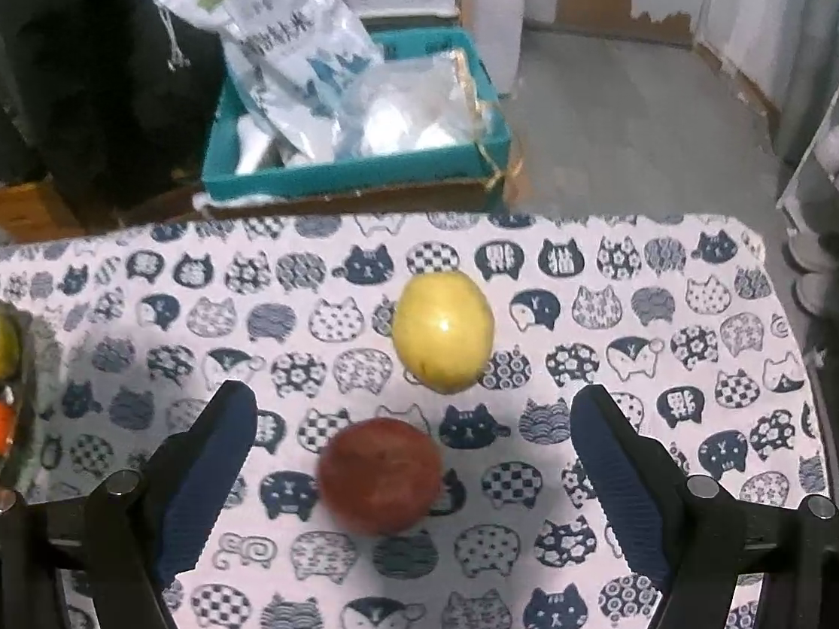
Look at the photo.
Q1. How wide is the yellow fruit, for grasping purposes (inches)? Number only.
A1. 3

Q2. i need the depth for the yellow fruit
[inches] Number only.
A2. 11

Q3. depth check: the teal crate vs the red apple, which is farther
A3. teal crate

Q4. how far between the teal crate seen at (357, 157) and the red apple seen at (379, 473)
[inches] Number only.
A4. 14

